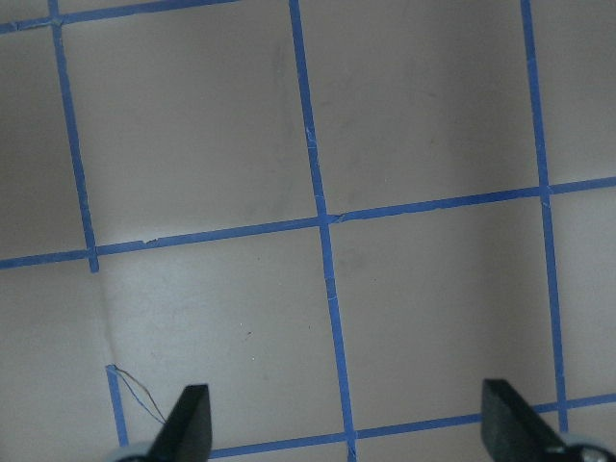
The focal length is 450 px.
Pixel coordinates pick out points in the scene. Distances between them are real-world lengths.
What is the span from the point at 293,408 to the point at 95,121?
37.0 cm

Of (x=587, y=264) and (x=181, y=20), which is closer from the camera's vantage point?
(x=181, y=20)

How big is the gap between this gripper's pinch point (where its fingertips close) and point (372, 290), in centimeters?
32.8

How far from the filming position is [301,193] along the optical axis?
0.473 meters

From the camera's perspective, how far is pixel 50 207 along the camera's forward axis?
18.43 inches

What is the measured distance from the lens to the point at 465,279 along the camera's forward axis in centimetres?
48.5

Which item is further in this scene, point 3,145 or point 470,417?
point 470,417

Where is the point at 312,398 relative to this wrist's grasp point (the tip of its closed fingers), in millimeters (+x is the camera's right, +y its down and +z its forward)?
(-9, 127, 332)

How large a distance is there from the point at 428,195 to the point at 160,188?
11.15 inches

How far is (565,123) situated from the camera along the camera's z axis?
0.473 m

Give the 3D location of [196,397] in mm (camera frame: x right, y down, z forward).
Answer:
(-34, 50, 134)

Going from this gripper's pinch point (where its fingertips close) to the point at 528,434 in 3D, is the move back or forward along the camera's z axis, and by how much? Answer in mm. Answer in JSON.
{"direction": "back", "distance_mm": 47}

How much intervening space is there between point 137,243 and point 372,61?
0.311 m

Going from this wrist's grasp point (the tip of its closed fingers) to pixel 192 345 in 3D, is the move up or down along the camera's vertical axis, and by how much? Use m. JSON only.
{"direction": "down", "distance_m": 0.066}

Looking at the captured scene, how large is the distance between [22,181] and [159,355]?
0.232 m

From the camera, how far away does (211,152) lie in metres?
0.467

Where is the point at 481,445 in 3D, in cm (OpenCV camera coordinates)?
(19.3, 24.0, 50.1)

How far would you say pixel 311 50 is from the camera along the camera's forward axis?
1.511ft

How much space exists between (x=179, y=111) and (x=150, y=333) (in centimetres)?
23.8

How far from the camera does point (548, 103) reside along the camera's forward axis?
0.471 m

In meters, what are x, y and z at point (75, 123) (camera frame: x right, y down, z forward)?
(-0.242, -0.111, 0.461)

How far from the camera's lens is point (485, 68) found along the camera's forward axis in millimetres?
466

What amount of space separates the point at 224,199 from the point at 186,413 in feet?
1.185

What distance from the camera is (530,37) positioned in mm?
464
